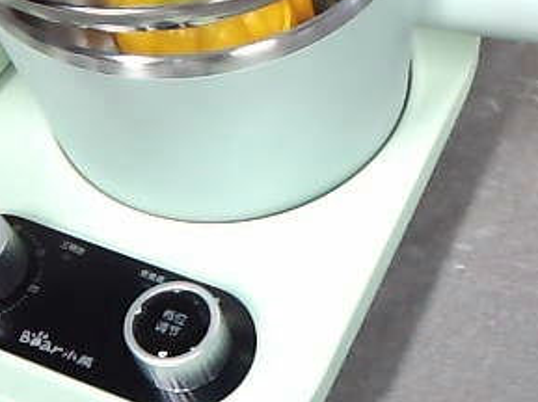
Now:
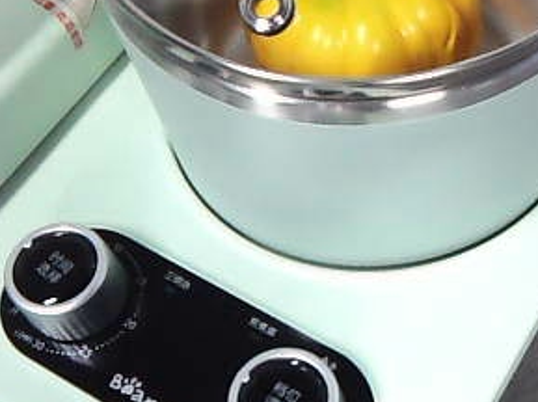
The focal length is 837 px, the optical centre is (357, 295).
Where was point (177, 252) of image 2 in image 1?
[70, 224]
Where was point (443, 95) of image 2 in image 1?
[273, 43]
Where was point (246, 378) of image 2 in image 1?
[139, 310]
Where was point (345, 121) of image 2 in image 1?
[195, 74]
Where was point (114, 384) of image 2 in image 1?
[23, 339]
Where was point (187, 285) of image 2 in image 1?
[81, 251]
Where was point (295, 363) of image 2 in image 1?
[179, 292]
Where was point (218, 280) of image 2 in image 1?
[109, 244]
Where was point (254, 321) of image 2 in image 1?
[144, 272]
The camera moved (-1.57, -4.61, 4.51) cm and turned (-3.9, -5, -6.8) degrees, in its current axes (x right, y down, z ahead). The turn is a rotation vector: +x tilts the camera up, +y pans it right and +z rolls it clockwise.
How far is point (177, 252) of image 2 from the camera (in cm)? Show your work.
Match in image 1: (70, 224)
Lens distortion: small
Corrected for the turn = (70, 224) rotated by (3.9, 5, 6.8) degrees = (161, 140)
Disparity in y = 140 - 252 = -112 px
Pixels from centre = 140 - 295 = -155 px
Depth = (focal length · move down - pixels from centre · move ahead) / disparity = (837 · (-4.61) - (-155) · 4.51) / (-112) = (-3858.57 - (-699.05)) / (-112) = -3159.52 / (-112) = 28.2 cm
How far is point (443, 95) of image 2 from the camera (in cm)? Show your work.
Match in image 1: (273, 43)
Lens distortion: small
Corrected for the turn = (273, 43) rotated by (3.9, 5, 6.8) degrees = (379, -24)
Disparity in y = -24 - 95 = -119 px
Pixels from centre = -24 - 295 = -319 px
Depth = (focal length · move down - pixels from centre · move ahead) / disparity = (837 · (-4.61) - (-319) · 4.51) / (-119) = (-3858.57 - (-1438.69)) / (-119) = -2419.88 / (-119) = 20.3 cm
